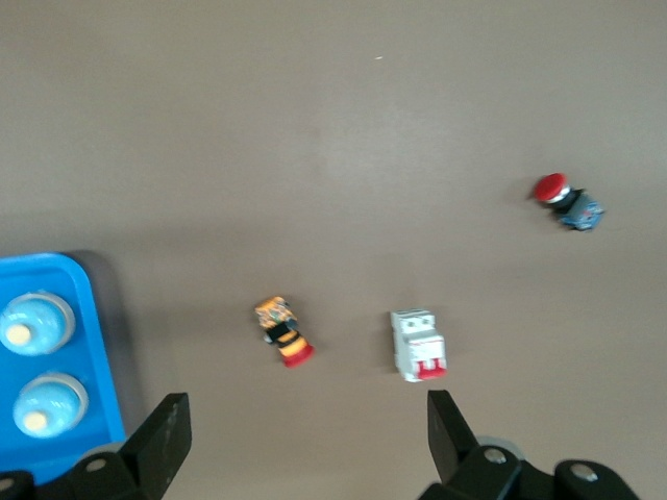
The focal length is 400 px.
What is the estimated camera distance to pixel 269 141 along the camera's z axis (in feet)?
1.447

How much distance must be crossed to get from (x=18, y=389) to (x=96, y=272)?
15.6 cm

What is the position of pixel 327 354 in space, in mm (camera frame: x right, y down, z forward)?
(-10, 124, 487)

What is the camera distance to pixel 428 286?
493mm

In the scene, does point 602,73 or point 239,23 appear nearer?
point 239,23

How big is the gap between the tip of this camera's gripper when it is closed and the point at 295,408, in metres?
0.355

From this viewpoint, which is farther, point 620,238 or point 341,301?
point 620,238

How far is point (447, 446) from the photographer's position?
0.121m

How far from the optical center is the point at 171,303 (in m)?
0.451

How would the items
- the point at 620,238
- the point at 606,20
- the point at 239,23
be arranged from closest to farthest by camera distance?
the point at 239,23
the point at 606,20
the point at 620,238

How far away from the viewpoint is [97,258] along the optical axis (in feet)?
1.420

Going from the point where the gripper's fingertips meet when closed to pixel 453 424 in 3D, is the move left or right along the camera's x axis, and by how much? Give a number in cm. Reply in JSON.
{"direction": "right", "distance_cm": 4.7}

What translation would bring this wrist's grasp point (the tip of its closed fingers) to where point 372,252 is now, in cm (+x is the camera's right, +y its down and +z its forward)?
(5.4, -5.9, 31.2)

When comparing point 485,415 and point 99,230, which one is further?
point 485,415

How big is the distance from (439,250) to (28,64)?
47.6 centimetres

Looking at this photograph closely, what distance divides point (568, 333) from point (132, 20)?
631 millimetres

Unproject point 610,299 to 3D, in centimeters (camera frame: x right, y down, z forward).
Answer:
(36.6, 6.4, 53.2)

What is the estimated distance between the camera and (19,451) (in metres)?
0.450

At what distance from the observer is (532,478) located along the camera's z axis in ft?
0.332

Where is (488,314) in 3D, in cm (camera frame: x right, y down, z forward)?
(19.3, 7.9, 51.0)

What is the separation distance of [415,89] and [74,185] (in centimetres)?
38.4

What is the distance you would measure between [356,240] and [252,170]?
0.464 feet

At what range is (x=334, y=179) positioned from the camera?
1.500 feet

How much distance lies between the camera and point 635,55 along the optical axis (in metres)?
0.486

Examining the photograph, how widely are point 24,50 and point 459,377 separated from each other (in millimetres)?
601

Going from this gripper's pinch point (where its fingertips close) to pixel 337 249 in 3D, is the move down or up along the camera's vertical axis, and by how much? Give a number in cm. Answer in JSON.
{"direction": "up", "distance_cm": 6.2}

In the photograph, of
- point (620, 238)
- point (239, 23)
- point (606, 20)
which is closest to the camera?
point (239, 23)
